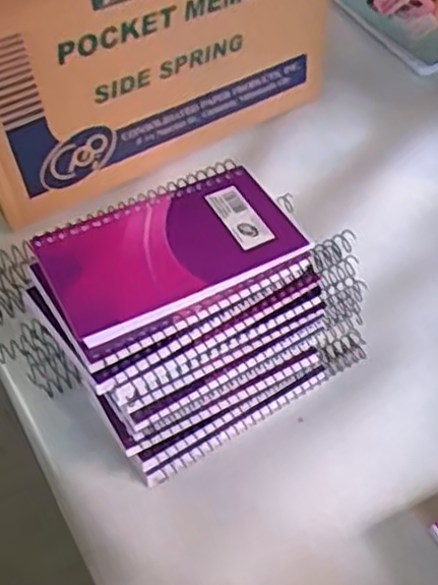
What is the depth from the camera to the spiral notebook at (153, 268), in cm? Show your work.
Edges: (49, 300), (273, 200)
Real span across the view ≈ 13.3 cm
Span in the image = √((273 - 49)² + (300 - 200)²) = 245 px
Focal length ≈ 720 px
Distance from the camera = focal length × real span / span in the image = 720 × 13.3 / 245 = 39.1 cm
